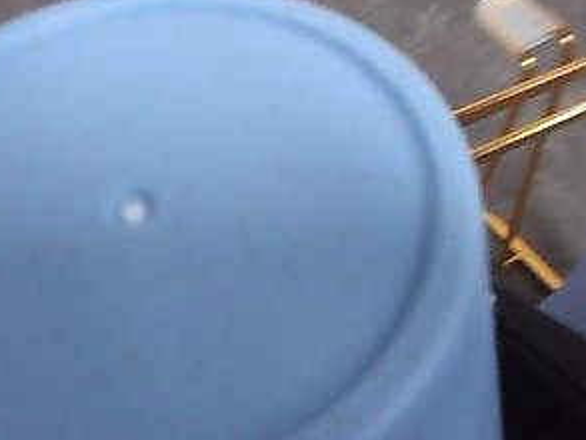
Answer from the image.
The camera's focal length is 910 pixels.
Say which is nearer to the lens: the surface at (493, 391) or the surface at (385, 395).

the surface at (385, 395)

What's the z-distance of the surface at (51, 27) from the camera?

92 mm

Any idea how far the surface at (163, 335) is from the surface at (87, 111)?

25 mm

